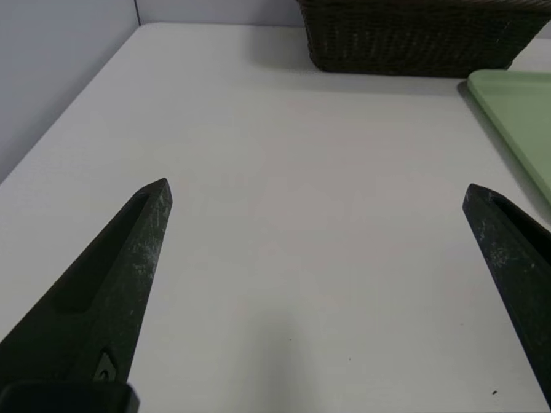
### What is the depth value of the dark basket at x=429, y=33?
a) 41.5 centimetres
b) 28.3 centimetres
a)

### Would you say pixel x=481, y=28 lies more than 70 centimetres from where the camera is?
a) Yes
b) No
b)

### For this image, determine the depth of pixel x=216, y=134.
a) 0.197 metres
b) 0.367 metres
b)

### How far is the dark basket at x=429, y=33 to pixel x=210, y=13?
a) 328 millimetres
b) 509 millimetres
a)

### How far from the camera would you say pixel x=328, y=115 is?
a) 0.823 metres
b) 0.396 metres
b)

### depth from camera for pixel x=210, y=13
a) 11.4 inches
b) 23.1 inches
b)

